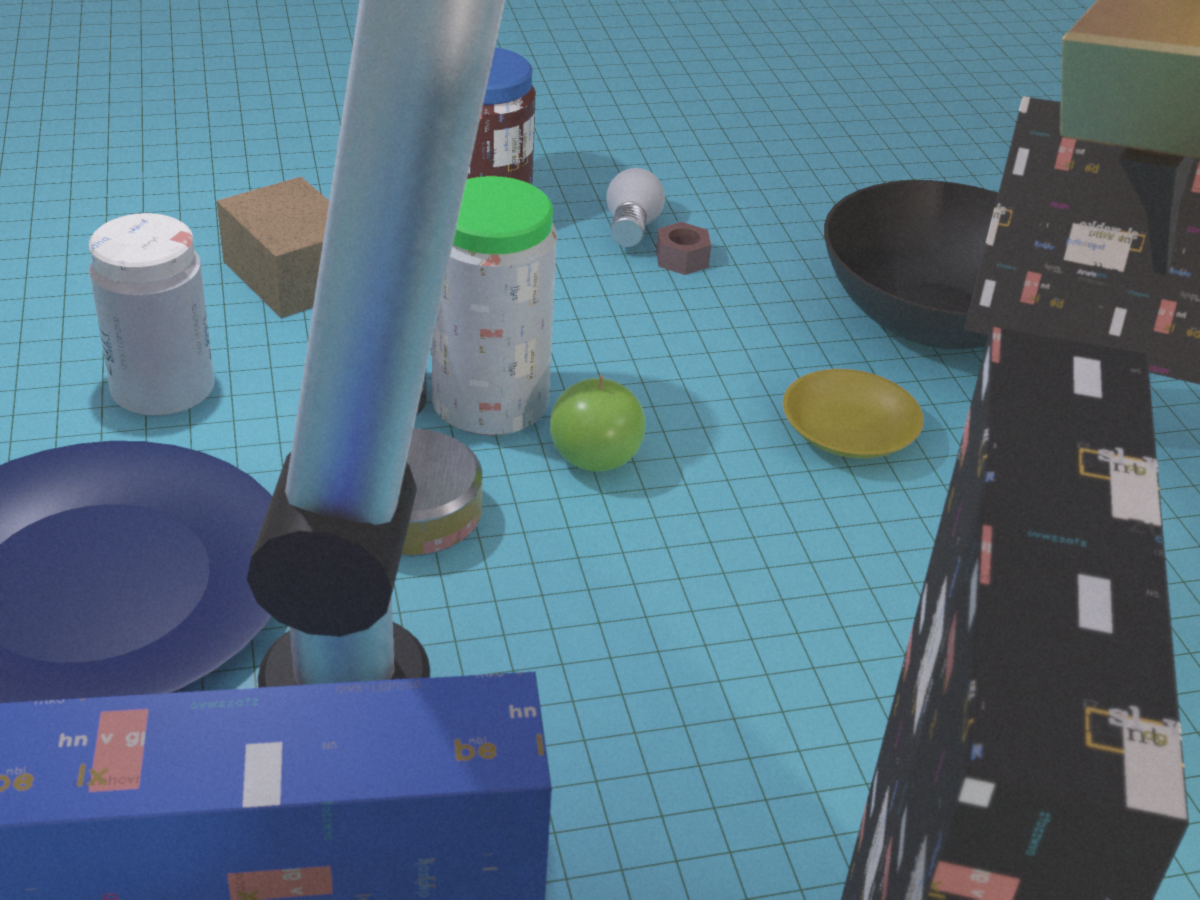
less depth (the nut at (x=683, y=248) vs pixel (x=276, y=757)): pixel (x=276, y=757)
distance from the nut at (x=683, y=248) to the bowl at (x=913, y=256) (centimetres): 17.9
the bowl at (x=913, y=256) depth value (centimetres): 117.6
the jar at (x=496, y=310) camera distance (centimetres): 92.8
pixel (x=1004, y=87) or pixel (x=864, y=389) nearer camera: pixel (x=864, y=389)
